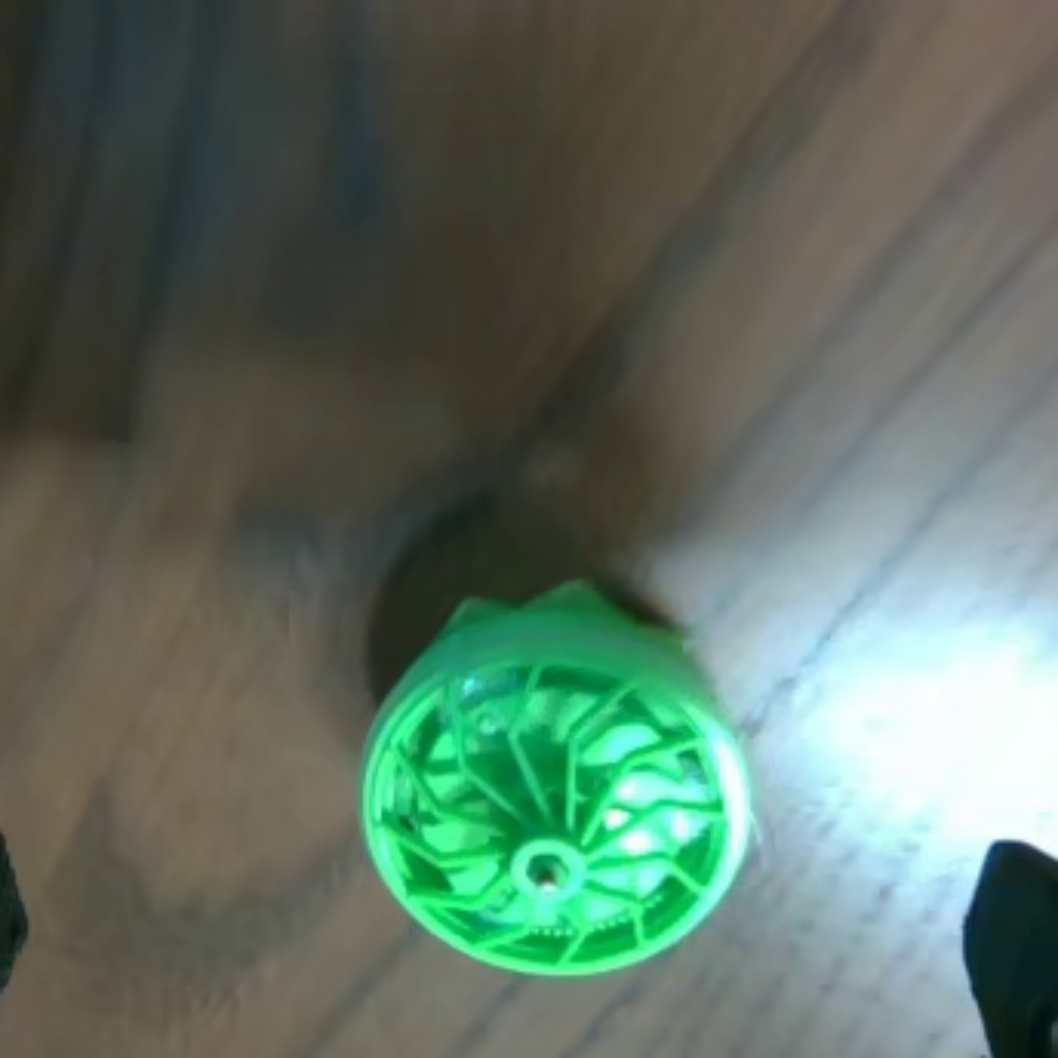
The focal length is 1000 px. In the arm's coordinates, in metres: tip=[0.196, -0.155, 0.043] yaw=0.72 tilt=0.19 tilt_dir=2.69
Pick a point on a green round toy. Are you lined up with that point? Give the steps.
Green round toy: pixel (558, 788)
Where the gripper would land: (495, 768)
Offset right in the image: about 0.008 m
Offset up in the image: about -0.002 m
Image right, in the arm's axes = (cos(yaw), sin(yaw)) = (cos(0.72), sin(0.72)) = (0.752, 0.659)
Image up, in the arm's axes = (-sin(yaw), cos(yaw)) = (-0.659, 0.752)
Move = offset right * image right + offset up * image up = 0.008 * (0.752, 0.659) + (-0.002) * (-0.659, 0.752) = (0.007, 0.004) m
Goal = tip + move = (0.196, -0.155) + (0.007, 0.004) = (0.203, -0.151) m
Length of the move = sqrt(0.007^2 + 0.004^2) = 0.008 m
Lined up (within 0.02 m)? 0.008 < 0.02, so yes
